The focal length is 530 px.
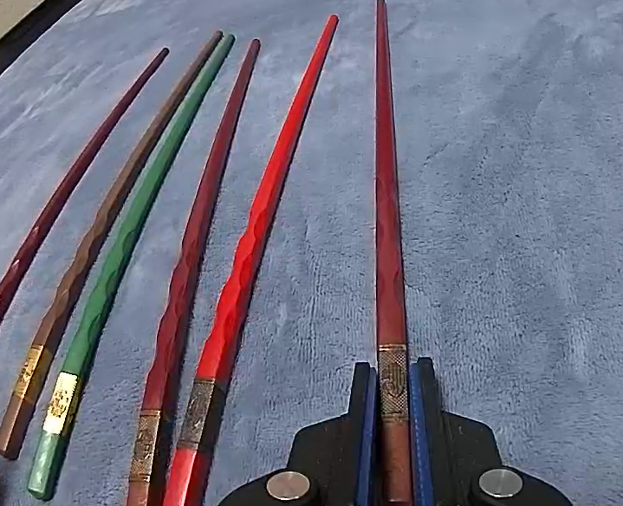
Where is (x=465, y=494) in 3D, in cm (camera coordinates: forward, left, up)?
(7.2, -2.2, -3.6)

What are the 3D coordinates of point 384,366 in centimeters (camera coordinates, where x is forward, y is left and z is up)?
(12.7, -1.7, -2.7)

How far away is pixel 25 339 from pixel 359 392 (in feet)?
0.447

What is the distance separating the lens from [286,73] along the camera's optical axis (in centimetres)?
23.5

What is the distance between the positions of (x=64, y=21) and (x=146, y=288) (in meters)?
0.442

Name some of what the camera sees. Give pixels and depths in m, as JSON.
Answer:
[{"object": "dark red chopstick", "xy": [389, 222], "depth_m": 0.155}]

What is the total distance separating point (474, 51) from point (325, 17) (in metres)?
0.094

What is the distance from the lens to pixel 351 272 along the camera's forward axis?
0.494ft

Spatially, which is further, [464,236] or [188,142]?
[188,142]

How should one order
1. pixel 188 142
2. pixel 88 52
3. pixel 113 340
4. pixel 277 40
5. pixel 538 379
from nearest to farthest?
pixel 538 379, pixel 113 340, pixel 188 142, pixel 277 40, pixel 88 52

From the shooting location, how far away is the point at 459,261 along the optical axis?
0.142 metres

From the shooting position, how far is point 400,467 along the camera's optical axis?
106mm

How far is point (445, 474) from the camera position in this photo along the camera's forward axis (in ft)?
0.251

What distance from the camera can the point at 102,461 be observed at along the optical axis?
0.444ft

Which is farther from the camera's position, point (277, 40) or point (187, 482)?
point (277, 40)

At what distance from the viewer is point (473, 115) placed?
0.178 m

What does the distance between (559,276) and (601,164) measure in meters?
0.046

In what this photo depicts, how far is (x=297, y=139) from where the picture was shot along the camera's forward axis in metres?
0.198
